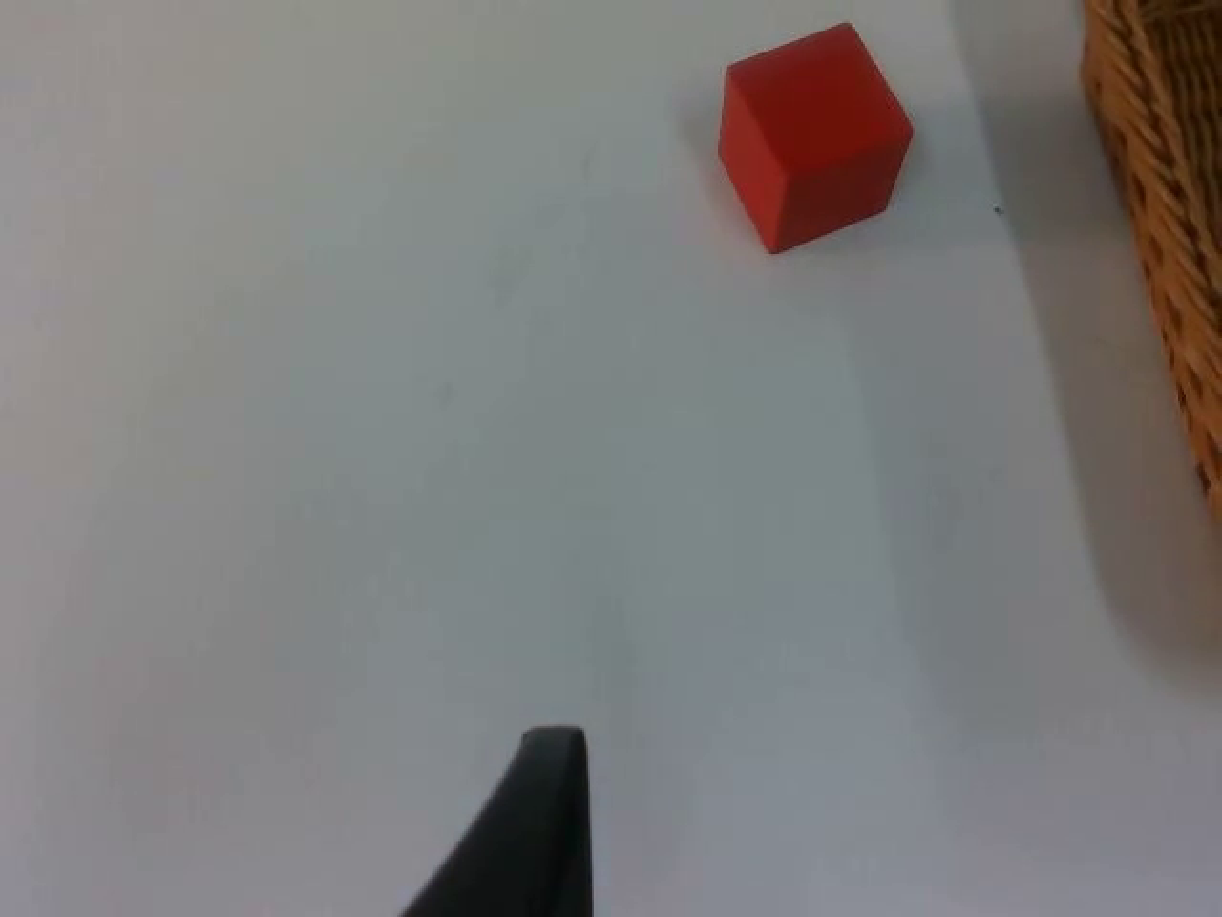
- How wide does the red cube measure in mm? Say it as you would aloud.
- Sixty-four millimetres.
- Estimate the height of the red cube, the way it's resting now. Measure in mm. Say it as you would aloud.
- Forty-seven millimetres.
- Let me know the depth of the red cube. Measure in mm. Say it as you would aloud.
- Three hundred eighty-nine millimetres.
